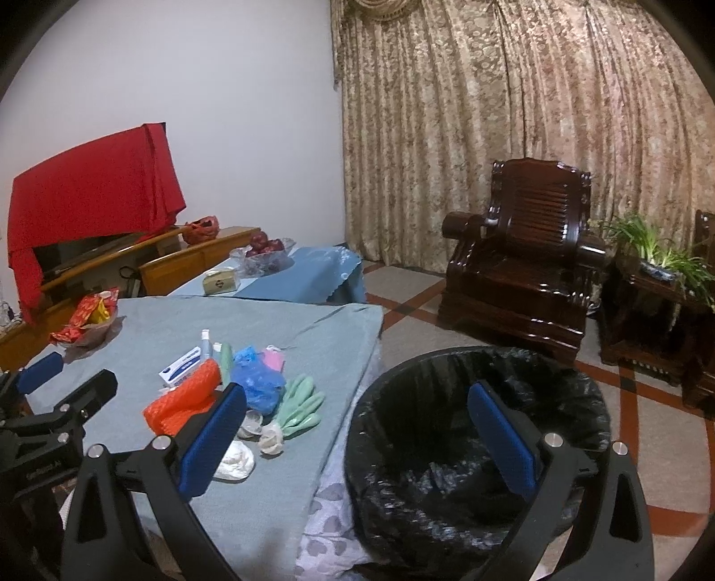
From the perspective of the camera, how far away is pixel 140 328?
633mm

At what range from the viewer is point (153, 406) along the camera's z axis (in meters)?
0.259

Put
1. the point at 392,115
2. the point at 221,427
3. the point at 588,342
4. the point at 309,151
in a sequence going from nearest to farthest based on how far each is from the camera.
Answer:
the point at 221,427
the point at 588,342
the point at 392,115
the point at 309,151

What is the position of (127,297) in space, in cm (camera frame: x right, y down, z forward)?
(-153.9, -5.0, 135.5)

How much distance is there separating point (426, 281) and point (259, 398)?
78.65 inches

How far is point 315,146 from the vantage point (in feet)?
7.478

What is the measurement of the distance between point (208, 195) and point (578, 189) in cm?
249.6

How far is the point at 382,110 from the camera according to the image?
2038 mm

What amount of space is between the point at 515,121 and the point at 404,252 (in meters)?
1.532

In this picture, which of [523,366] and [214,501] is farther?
[523,366]

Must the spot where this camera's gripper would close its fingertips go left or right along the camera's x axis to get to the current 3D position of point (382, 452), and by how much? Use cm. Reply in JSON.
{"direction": "right", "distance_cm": 2.6}

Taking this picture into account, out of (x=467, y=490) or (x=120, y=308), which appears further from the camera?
(x=120, y=308)

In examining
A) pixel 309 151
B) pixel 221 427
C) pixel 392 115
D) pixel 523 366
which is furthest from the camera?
pixel 309 151

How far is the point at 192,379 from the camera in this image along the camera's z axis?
0.322 meters

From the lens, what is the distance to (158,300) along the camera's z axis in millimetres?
819

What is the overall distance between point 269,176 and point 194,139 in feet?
2.443

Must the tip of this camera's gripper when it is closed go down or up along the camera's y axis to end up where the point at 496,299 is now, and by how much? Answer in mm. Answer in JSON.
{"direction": "up", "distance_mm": 62}

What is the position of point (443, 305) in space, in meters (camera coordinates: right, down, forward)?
(0.470, 0.003, 1.447)

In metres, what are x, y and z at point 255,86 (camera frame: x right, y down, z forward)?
(-0.841, -1.803, 1.619)

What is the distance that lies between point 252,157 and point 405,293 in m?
1.625

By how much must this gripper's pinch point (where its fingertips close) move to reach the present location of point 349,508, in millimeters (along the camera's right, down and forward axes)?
(-10, 186, 110)

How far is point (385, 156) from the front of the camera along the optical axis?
2.226 meters

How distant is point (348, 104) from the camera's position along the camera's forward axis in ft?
7.414

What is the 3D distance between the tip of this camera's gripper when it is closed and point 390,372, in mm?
282

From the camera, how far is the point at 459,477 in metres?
0.363

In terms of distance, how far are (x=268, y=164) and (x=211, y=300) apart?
1706 mm

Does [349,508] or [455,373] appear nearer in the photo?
[349,508]
